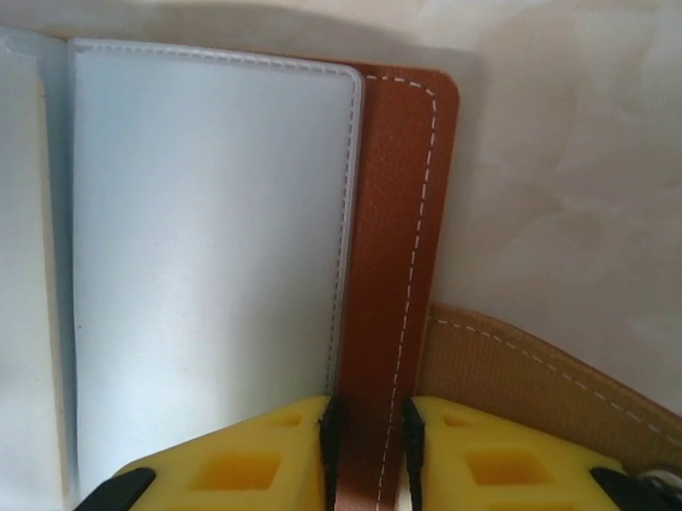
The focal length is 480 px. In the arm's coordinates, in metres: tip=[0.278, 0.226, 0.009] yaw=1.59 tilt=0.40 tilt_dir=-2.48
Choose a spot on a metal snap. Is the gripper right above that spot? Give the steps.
Metal snap: at (681, 497)
Going straight down, the gripper lands at: (373, 418)
Error right in the image ≈ 0.047 m
Error up in the image ≈ 0.005 m (measured in the arm's xy plane; from this camera angle, the point appears below the landing spot)
Image right, in the arm's axes = (cos(yaw), sin(yaw)) = (cos(1.59), sin(1.59)) = (-0.019, 1.000)
Image up, in the arm's axes = (-sin(yaw), cos(yaw)) = (-1.000, -0.019)
Move = error right × image right + error up × image up = 0.047 × (-0.019, 1.000) + 0.005 × (-1.000, -0.019) = (-0.006, 0.047) m
New position = tip + move = (0.278, 0.226) + (-0.006, 0.047) = (0.272, 0.273) m
Distance to move = √((-0.006)² + 0.047²) = 0.047 m
Lined up (within 0.02 m)? 0.047 ≥ 0.02, so no
